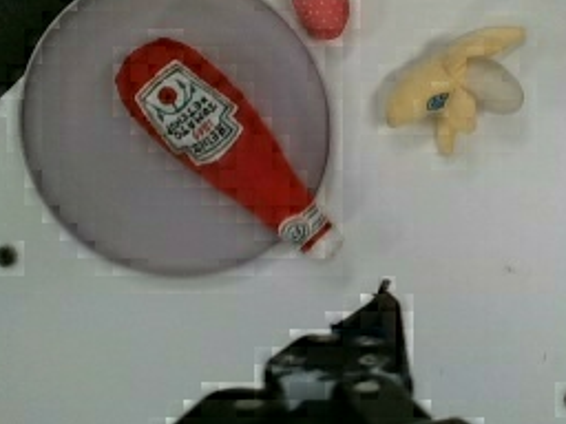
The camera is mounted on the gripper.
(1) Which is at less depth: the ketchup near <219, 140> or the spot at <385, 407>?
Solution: The spot at <385, 407>.
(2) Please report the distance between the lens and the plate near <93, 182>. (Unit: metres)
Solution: 0.556 metres.
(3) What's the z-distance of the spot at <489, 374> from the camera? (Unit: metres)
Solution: 0.546 metres.
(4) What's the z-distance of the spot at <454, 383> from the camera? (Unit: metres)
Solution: 0.549 metres.
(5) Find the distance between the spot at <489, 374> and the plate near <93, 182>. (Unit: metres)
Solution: 0.352 metres.
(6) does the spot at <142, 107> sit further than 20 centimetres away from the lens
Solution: Yes.
